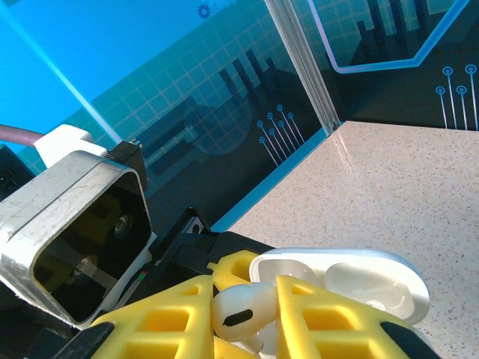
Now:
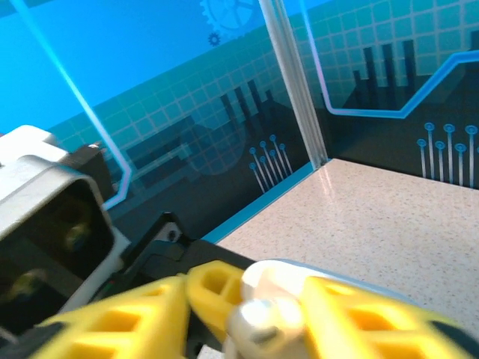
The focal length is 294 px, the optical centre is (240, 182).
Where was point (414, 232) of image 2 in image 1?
[439, 188]
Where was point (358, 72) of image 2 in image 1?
[362, 22]
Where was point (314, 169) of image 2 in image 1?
[327, 135]
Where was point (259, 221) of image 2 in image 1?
[275, 195]
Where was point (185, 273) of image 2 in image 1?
moved
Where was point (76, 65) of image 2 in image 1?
[67, 60]
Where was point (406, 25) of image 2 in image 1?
out of view
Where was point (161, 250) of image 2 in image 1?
moved
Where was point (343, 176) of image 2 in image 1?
[357, 138]
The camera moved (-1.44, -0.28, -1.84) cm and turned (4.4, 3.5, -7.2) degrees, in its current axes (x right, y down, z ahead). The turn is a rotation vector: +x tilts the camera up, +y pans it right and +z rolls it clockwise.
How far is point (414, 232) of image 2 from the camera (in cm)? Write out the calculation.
Match in image 1: (439, 188)
Lens distortion: small
Without the rotation = (439, 188) rotated by (-4.4, -3.5, 7.2) degrees = (412, 233)
Shift in x = 412 - 414 = -2 px, too small to triangulate
Depth by eye ≈ 53.3 cm
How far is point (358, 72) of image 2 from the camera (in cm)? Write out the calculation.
Match in image 1: (362, 22)
Lens distortion: small
Without the rotation = (362, 22) rotated by (-4.4, -3.5, 7.2) degrees = (354, 68)
Shift in x = 354 - 358 = -4 px, too small to triangulate
Depth by eye ≈ 65.3 cm
